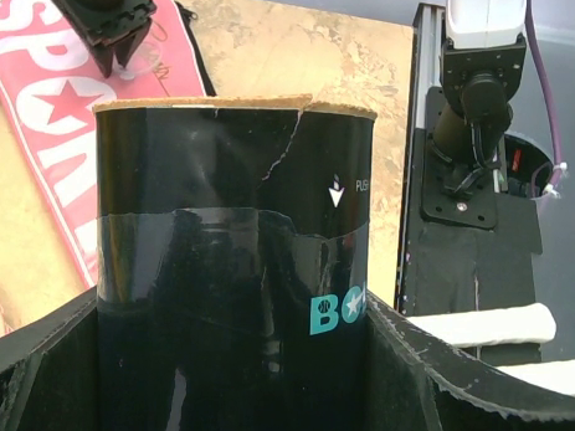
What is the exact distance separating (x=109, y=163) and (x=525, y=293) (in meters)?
0.416

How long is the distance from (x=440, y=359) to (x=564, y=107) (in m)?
0.605

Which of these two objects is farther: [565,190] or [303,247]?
[565,190]

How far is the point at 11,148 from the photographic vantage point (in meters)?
0.481

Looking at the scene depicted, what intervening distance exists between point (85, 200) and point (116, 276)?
354mm

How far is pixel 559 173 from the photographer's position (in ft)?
1.687

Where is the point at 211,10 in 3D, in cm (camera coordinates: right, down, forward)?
(-10.5, -28.4, 66.4)

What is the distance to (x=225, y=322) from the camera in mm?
92

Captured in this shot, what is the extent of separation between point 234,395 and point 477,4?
382 mm

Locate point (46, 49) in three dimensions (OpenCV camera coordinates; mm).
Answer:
(-284, -196, 551)

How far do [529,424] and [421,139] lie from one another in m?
0.507

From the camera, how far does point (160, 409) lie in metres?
0.097

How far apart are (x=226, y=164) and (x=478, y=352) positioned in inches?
14.23

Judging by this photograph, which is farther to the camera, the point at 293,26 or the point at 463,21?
the point at 293,26

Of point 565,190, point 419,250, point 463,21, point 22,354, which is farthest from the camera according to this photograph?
point 565,190

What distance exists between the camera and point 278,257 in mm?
93

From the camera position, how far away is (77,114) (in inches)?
19.51

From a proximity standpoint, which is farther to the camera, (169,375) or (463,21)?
(463,21)

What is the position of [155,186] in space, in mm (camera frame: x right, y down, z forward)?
(-25, -5, 92)

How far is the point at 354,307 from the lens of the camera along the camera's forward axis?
0.107m

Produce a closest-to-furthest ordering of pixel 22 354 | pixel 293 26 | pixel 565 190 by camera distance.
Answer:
pixel 22 354
pixel 565 190
pixel 293 26

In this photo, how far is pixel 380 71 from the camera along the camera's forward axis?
616mm

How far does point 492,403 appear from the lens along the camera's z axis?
6.8 cm
